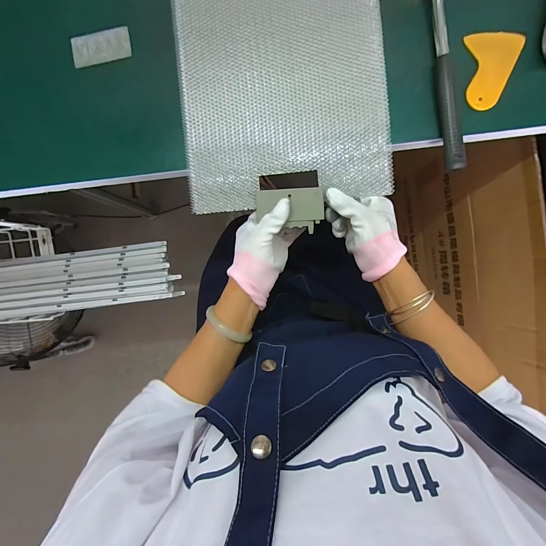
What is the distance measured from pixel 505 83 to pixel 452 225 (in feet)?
0.92

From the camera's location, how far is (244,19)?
0.36m

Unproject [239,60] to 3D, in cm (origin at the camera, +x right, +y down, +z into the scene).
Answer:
(-4.3, -26.8, 36.2)

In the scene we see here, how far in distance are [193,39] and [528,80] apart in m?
0.41

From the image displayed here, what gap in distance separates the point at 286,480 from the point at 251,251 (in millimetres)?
223

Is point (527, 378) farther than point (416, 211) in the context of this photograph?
No

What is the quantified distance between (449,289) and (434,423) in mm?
476

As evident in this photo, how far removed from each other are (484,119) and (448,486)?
39.2cm

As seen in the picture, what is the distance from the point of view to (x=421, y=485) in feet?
0.59

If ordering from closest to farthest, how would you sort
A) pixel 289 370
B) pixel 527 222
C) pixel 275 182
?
1. pixel 289 370
2. pixel 527 222
3. pixel 275 182

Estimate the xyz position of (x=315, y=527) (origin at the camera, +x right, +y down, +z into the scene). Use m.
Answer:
(0.025, 0.148, 0.168)

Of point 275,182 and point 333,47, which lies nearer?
point 333,47

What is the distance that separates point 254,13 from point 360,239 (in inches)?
12.28

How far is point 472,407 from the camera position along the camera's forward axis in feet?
0.82

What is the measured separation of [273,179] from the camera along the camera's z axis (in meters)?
1.14

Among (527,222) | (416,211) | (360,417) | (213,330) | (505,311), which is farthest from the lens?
(416,211)

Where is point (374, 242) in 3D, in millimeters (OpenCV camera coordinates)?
(116, -35, 328)

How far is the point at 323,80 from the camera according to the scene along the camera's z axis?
1.168ft

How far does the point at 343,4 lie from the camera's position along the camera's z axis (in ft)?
1.16

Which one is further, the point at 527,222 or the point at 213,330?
the point at 527,222

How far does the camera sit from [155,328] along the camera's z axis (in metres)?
1.21

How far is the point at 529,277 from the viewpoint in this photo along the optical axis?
42.7 cm

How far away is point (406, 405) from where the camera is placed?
8.75 inches
